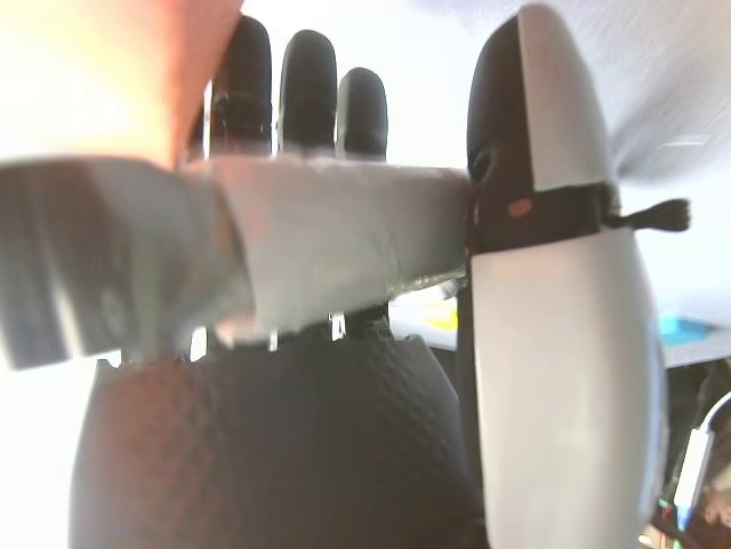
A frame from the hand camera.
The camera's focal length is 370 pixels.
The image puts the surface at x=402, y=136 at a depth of 197 millimetres.
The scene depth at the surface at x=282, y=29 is 149 millimetres.
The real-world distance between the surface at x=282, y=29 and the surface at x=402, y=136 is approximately 77 millimetres.
